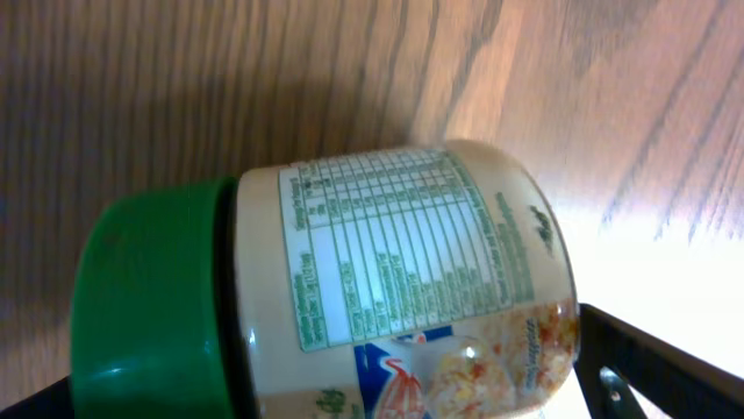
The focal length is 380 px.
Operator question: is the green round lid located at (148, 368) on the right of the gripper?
No.

